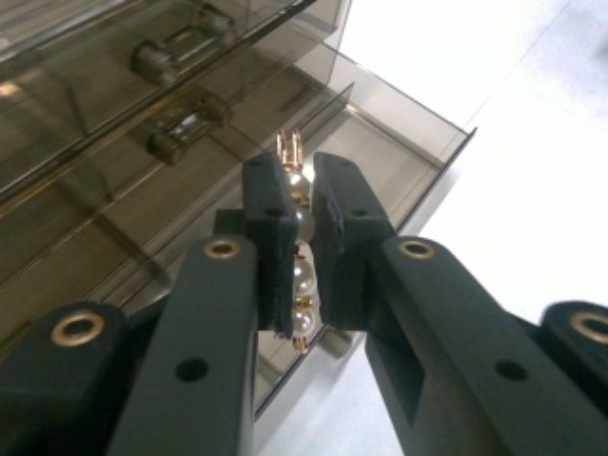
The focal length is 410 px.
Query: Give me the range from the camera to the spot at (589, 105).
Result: About 285 mm.
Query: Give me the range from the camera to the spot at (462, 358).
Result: About 53 mm.
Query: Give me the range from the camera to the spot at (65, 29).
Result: About 86 mm.
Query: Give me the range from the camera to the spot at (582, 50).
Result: About 322 mm.
